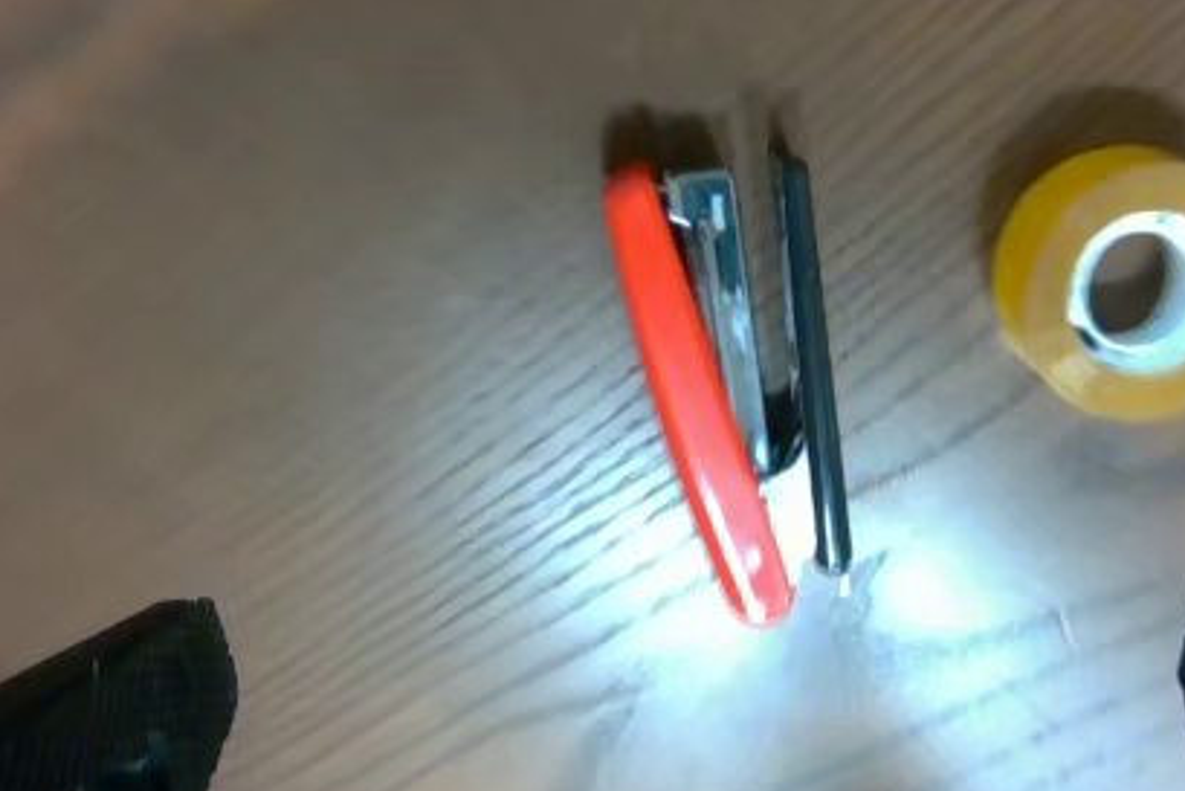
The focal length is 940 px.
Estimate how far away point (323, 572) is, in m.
0.222
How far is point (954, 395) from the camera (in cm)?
21.5
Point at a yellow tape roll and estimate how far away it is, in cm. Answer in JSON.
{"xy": [1142, 372], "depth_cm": 19.7}
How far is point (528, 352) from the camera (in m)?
0.207
